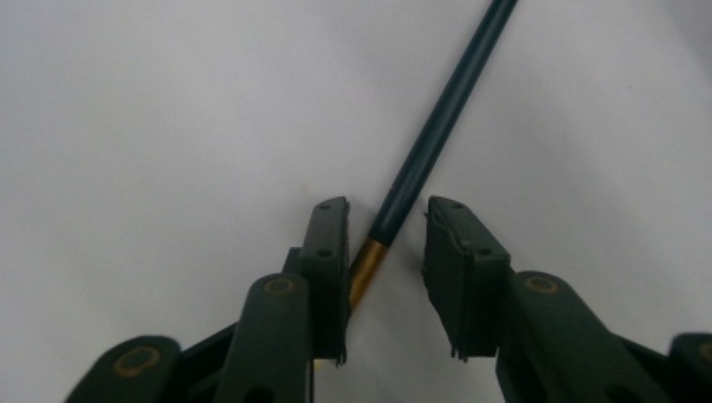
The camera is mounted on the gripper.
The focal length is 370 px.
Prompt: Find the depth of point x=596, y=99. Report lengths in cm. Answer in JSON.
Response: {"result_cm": 10.5}

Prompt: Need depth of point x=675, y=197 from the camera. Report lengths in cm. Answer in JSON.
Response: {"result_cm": 10.7}

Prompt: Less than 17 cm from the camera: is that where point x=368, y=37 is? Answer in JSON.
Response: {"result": true}

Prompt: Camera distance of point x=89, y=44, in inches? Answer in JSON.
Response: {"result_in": 4.1}

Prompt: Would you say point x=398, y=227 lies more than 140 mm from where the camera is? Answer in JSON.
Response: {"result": false}

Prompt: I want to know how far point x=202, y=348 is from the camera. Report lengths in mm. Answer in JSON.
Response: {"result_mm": 60}

